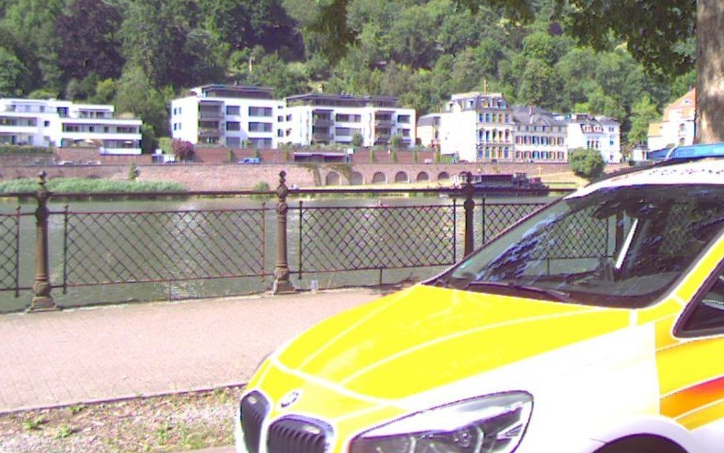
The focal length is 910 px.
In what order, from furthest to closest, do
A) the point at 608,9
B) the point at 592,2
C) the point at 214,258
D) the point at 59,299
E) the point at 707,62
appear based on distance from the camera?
the point at 608,9 → the point at 592,2 → the point at 214,258 → the point at 59,299 → the point at 707,62

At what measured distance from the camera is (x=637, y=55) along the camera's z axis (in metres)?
16.5

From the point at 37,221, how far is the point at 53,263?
53 cm

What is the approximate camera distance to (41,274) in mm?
9055

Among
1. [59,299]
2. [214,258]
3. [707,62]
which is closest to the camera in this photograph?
[707,62]

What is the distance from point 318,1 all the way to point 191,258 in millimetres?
3053

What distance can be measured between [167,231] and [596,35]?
11211 millimetres

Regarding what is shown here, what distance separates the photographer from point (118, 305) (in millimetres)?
9002

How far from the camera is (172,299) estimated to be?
941cm

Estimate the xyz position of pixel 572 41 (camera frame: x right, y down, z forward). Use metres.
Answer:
(4.21, -3.55, 17.75)

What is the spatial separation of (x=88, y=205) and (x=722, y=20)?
6.47m

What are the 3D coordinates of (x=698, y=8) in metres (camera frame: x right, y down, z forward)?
(3.31, -2.05, 8.66)

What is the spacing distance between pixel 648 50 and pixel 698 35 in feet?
26.8

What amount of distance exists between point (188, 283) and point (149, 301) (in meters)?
1.14

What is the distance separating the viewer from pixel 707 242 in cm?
511

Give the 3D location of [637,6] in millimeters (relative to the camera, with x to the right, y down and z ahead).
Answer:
(5433, -4149, 17378)

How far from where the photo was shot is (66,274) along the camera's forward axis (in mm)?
9272

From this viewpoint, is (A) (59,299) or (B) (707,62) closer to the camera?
(B) (707,62)

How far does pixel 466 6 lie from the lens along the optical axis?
18262 mm

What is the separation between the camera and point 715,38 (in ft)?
28.1

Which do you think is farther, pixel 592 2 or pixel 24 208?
pixel 592 2

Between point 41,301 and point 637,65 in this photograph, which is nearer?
point 41,301

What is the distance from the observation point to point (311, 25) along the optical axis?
10580mm
